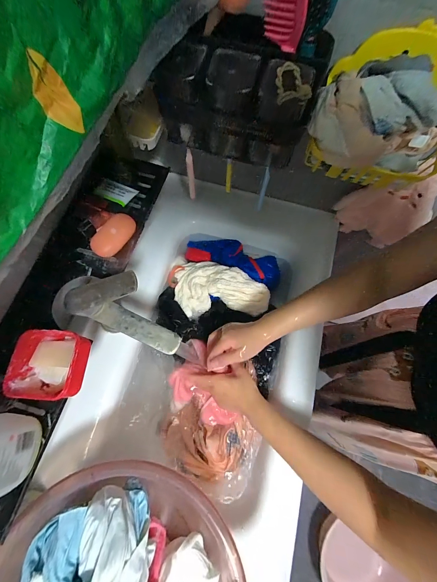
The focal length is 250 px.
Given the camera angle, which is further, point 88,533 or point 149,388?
point 149,388

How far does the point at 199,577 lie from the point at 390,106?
68.9 centimetres

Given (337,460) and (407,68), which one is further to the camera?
(337,460)

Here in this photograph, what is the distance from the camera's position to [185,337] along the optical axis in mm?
561

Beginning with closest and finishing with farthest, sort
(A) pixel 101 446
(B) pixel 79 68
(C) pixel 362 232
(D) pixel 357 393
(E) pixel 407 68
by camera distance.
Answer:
(B) pixel 79 68 < (E) pixel 407 68 < (A) pixel 101 446 < (D) pixel 357 393 < (C) pixel 362 232

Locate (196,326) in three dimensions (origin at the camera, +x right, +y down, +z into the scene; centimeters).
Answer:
(-5.0, 8.2, 57.3)

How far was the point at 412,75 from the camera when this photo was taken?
0.29 meters

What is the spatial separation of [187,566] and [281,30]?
0.73m

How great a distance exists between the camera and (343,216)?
598 mm

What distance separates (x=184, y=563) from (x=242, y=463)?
0.581ft

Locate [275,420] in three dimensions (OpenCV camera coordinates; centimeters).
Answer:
(9.4, 21.4, 41.1)

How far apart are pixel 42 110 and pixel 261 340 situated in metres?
0.39

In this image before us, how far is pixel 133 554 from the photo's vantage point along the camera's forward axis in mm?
335

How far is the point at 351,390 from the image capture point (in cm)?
55.1

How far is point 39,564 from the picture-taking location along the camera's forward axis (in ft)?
1.06

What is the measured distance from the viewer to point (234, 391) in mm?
447

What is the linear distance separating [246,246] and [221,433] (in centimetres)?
43.9

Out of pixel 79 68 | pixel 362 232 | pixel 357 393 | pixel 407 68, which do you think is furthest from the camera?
pixel 362 232

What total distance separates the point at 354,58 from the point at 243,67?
17.1 centimetres

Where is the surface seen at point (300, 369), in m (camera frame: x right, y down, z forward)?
(0.173, 0.166, 0.525)

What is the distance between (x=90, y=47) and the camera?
0.17m

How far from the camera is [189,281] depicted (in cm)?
58.2
